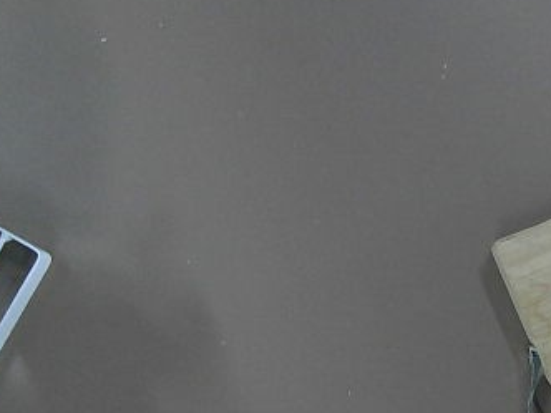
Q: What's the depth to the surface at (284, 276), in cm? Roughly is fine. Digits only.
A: 46
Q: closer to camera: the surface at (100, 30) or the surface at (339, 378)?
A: surface at (339, 378)
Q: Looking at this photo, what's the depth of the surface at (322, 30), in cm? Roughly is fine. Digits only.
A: 49
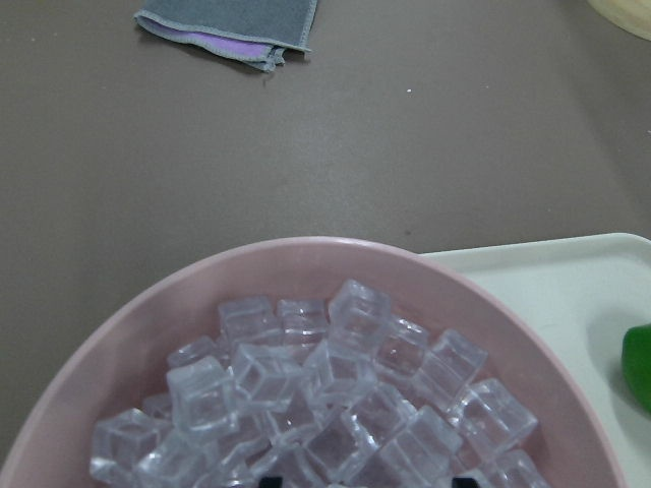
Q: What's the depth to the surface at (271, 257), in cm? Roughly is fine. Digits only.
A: 20
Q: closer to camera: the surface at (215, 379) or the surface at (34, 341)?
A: surface at (215, 379)
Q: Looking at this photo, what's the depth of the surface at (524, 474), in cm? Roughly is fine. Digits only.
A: 18
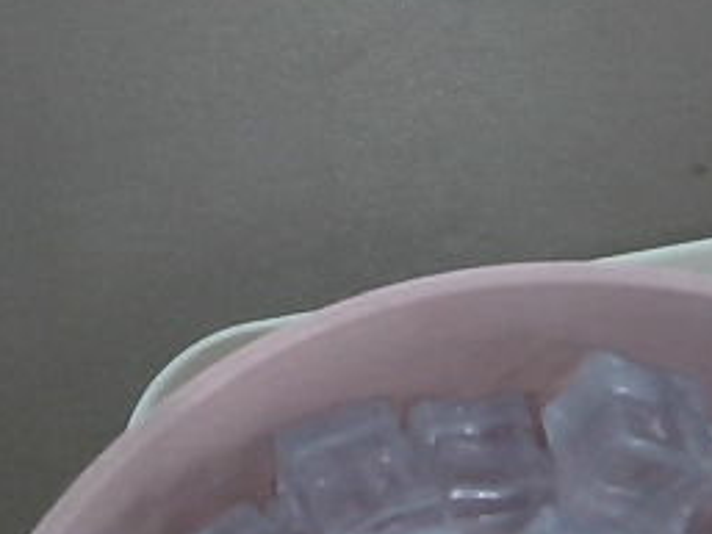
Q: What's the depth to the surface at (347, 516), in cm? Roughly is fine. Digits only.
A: 22
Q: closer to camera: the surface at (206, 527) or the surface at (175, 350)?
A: surface at (206, 527)
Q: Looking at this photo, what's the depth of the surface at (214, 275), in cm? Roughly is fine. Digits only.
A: 31
